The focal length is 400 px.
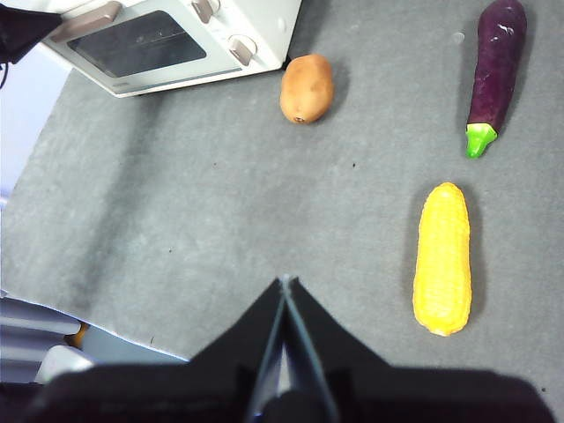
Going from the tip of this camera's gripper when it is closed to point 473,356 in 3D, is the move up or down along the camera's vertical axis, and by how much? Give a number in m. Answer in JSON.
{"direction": "down", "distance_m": 0.094}

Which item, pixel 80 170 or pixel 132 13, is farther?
pixel 80 170

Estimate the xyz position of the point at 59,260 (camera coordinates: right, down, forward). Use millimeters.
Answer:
(-380, 84, 661)

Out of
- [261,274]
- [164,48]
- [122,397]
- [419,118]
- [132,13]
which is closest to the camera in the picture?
[122,397]

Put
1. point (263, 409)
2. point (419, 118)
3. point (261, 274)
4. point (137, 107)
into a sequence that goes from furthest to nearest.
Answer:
point (137, 107)
point (261, 274)
point (419, 118)
point (263, 409)

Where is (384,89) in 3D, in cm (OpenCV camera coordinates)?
(11.2, -14.1, 46.6)

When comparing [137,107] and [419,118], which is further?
[137,107]

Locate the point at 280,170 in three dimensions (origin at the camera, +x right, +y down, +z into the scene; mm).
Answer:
(-11, -50, 499)

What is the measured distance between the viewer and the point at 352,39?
51.9 cm

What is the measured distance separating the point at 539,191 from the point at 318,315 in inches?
12.86

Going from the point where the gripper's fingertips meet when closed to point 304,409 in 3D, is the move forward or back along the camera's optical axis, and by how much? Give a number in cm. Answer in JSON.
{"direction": "back", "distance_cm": 5.1}

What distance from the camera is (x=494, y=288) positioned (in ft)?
1.11

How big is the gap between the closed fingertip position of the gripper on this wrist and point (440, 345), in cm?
26.1

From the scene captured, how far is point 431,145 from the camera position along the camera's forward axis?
0.41m

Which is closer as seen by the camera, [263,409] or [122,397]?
[122,397]

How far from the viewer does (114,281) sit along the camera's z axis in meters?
0.57

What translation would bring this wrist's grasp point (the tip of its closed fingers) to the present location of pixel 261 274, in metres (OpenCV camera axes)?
(-0.032, 0.049, 0.324)

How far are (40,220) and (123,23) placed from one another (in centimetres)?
42.0

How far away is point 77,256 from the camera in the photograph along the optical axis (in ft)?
2.10

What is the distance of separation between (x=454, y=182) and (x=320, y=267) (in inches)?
6.24

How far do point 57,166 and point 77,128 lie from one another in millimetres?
85

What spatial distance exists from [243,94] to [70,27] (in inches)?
9.64

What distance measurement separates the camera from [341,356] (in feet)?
0.27

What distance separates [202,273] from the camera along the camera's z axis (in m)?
0.50

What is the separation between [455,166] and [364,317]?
6.81 inches

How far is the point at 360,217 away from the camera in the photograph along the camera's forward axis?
1.383ft

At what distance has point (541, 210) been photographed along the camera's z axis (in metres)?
0.34
